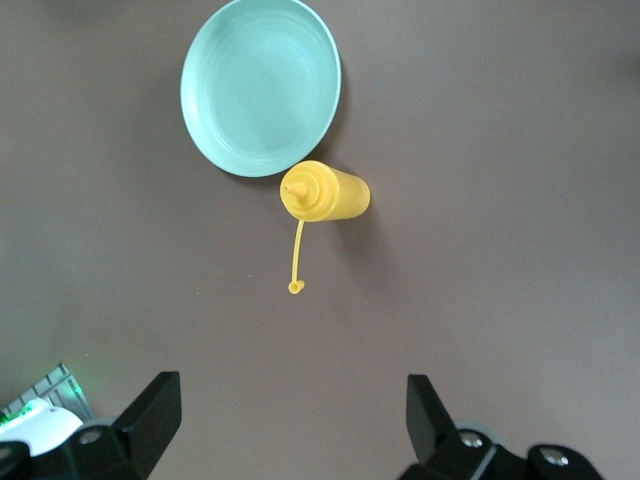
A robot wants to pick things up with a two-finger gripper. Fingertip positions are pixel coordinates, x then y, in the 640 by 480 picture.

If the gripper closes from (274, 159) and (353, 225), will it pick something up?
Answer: Yes

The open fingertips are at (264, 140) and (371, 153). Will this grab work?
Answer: No

